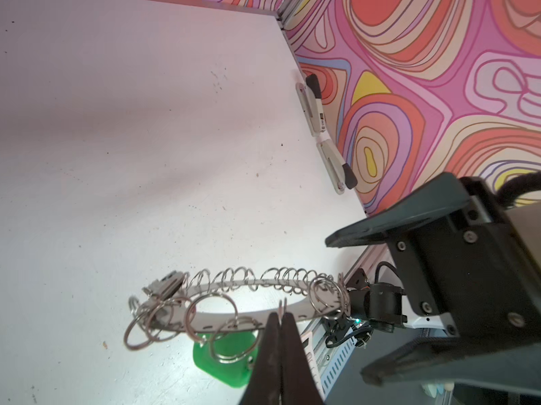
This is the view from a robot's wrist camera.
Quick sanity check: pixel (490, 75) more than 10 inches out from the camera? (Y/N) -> Y
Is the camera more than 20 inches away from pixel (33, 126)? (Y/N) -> N
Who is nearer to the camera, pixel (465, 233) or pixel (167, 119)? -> pixel (465, 233)
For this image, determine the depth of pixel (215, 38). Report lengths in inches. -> About 21 inches from the camera.
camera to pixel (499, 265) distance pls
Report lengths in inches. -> 5 inches.
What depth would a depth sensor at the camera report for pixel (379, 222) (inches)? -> The camera is 5 inches from pixel (379, 222).
